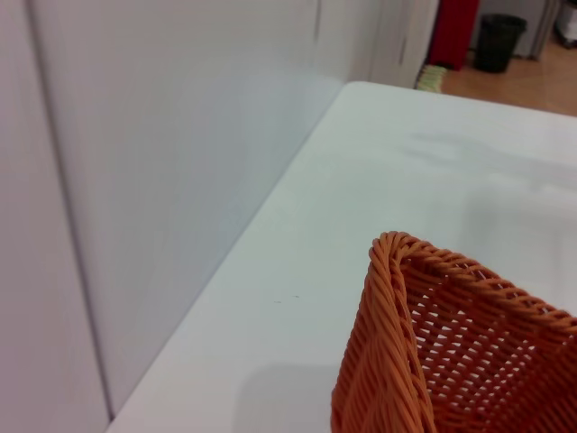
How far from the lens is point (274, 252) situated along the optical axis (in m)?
0.50

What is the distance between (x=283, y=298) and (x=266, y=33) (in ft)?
0.72

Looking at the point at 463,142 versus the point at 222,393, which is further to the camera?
the point at 463,142

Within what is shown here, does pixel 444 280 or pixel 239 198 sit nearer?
pixel 444 280

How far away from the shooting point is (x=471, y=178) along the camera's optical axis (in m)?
0.63

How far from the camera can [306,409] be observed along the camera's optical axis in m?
0.37

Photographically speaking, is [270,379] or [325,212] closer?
[270,379]

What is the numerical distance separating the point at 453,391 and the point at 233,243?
24.0 centimetres

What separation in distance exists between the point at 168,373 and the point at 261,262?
138 mm

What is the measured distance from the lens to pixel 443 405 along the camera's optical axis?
0.34m

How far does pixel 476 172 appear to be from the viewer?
0.64 m

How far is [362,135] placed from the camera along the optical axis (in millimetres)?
699

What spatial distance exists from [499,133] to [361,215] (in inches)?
11.18

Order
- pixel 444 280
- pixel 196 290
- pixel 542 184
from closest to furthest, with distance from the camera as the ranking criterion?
pixel 444 280, pixel 196 290, pixel 542 184

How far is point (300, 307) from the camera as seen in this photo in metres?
0.45

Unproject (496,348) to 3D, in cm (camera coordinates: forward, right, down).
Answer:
(31.8, 12.3, 7.5)

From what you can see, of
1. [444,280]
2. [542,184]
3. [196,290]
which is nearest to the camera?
[444,280]

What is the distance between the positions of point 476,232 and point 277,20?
278mm

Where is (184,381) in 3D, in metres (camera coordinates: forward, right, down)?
(0.384, -0.068, 0.113)

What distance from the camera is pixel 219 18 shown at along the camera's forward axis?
0.36 meters

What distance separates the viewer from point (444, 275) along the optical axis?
307 mm

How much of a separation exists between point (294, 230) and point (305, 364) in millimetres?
162

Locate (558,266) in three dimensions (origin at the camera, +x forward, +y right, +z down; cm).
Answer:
(50.9, 25.3, 4.4)
